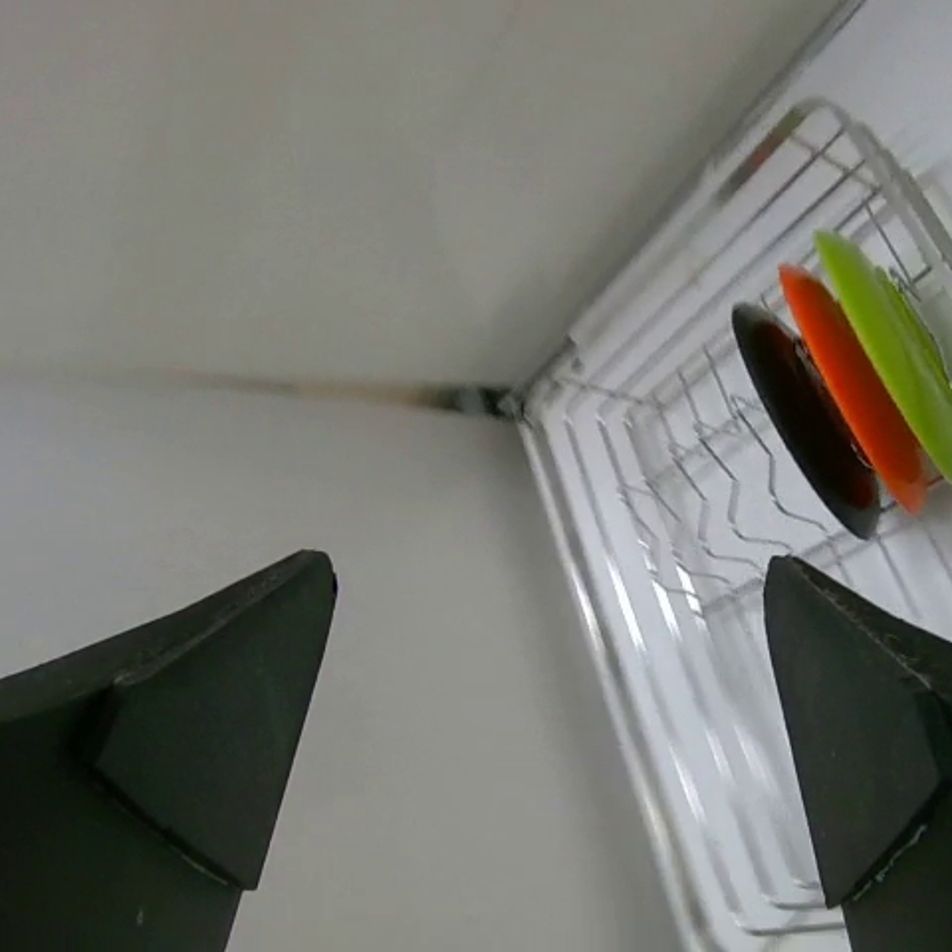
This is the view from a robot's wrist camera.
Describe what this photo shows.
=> A wire dish rack with a pale tray sits at the right, holding three colourful dishes: one black, one orange-red and one lime green. Plain whitish surfaces fill the left and top of the view. Two dark gripper fingers reach in from the lower left and lower right.
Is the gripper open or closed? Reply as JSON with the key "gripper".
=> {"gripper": "open"}
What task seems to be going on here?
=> Loading or unloading a dish rack
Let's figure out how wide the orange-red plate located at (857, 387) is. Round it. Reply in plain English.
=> It measures about 0.02 m.
